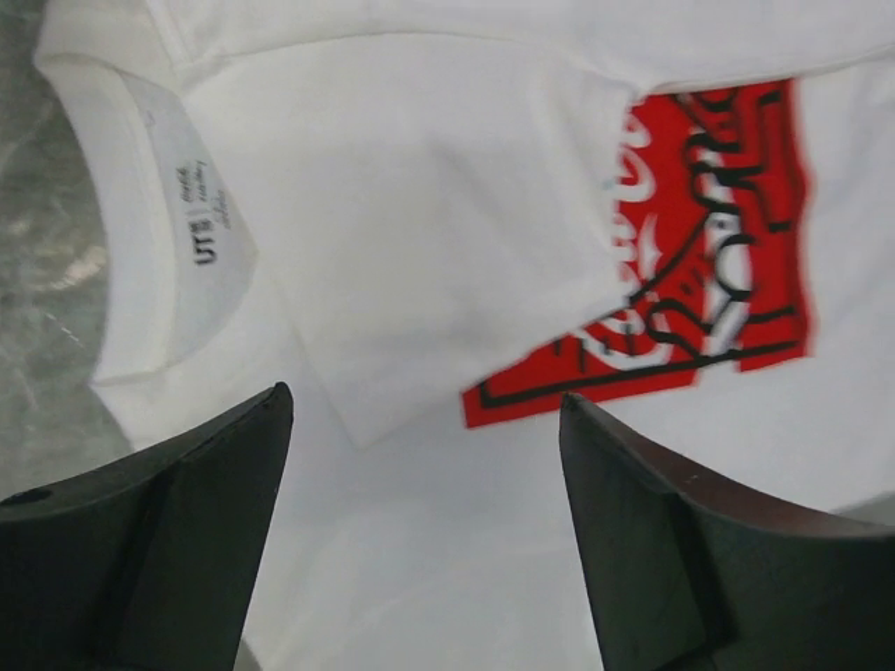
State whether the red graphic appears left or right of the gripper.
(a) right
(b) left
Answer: (a)
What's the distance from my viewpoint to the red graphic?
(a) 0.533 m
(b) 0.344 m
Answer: (b)
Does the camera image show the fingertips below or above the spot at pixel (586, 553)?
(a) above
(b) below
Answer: (a)
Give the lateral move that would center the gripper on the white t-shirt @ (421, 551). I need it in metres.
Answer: left 0.008 m
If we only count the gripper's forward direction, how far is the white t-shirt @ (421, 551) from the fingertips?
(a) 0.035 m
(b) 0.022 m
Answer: (b)
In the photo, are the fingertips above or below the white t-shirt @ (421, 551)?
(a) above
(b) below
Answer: (a)
